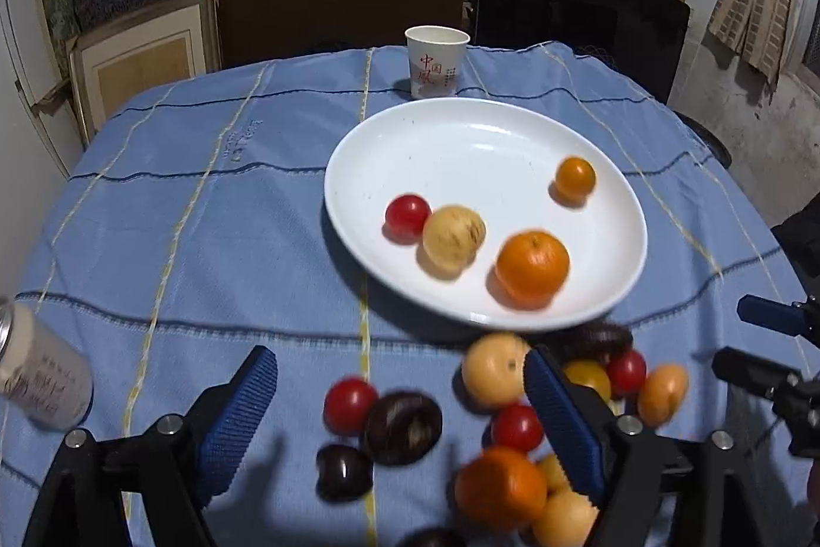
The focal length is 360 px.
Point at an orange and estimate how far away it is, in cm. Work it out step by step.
Location: (530, 270)
Opposite edges: (509, 295), (554, 237)
Size in the image = √((554 - 509)² + (295 - 237)²) = 73 px
Actual size ≈ 4.5 cm
Depth = focal length × actual size / size in the image = 360 × 4.5 / 73 = 22.2 cm
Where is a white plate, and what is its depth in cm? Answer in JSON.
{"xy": [491, 159], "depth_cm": 32.8}
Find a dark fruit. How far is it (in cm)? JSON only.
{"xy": [402, 425], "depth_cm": 15.9}
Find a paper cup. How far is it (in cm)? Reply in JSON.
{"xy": [435, 49], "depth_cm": 34.0}
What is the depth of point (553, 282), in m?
0.201
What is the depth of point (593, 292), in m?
0.225
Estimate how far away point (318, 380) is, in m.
0.202
